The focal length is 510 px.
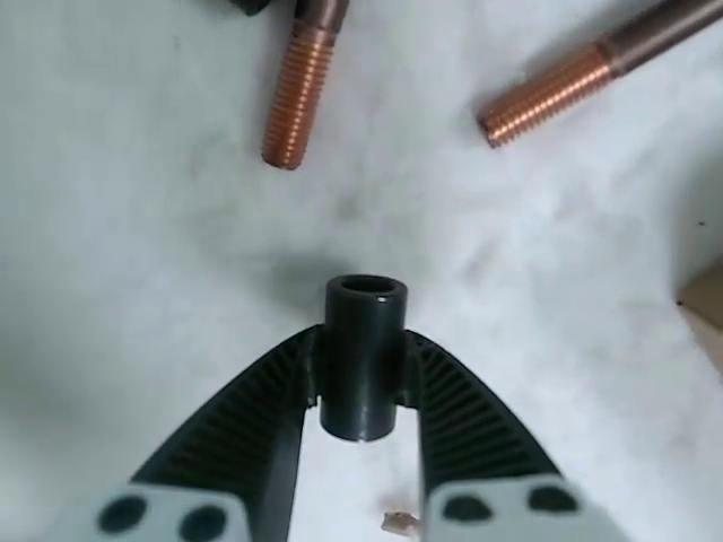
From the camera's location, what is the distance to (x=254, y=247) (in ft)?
0.439

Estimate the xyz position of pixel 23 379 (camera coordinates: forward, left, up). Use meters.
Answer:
(0.148, 0.101, -0.032)

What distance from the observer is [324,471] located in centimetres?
17.1

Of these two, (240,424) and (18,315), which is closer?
(240,424)

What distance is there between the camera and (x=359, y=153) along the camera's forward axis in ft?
0.406

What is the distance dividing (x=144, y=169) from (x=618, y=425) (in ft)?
0.509

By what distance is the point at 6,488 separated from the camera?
167 mm

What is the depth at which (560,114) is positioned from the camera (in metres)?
0.122

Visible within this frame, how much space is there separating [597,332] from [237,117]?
11.3 centimetres

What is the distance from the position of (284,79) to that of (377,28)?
0.079 ft

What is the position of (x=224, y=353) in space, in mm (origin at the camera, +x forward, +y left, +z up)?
(146, 42, -24)

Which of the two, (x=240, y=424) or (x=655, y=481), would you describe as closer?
(x=240, y=424)

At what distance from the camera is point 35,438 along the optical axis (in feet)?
0.516

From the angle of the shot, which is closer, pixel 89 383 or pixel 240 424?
pixel 240 424

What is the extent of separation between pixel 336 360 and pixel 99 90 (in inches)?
3.27

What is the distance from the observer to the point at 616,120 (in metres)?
0.123

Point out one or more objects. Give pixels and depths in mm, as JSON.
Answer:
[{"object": "black sleeve", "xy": [364, 299], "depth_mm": 115}]

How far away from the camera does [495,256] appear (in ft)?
0.445
